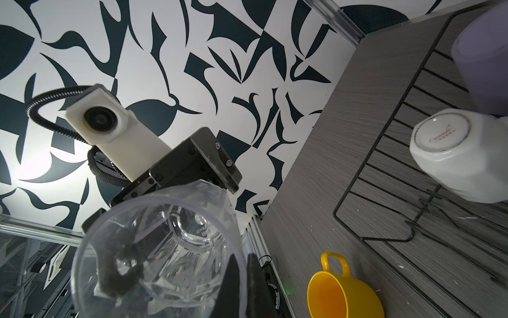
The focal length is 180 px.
Turn this photo 90° to the right: does the yellow mug at [348, 299] end up above or below the white faceted mug at [452, 142]?
Above

Which way should the wrist camera pan, right or left, to push the white faceted mug at [452, 142] out of the image soonest?
Left

If the robot grabbed at the view's centre and missed the yellow mug at [348, 299], which way should the next attempt move, left or right?
Right

